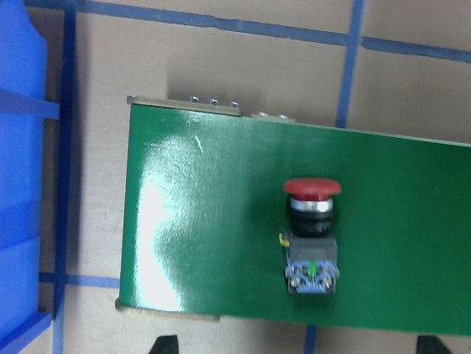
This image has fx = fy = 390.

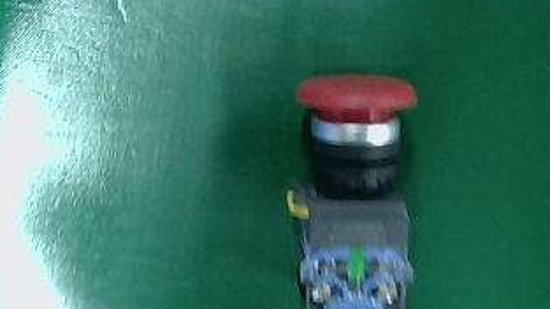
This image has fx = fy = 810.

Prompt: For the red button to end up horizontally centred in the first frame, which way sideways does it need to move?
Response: Left

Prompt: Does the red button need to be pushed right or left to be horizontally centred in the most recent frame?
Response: Left

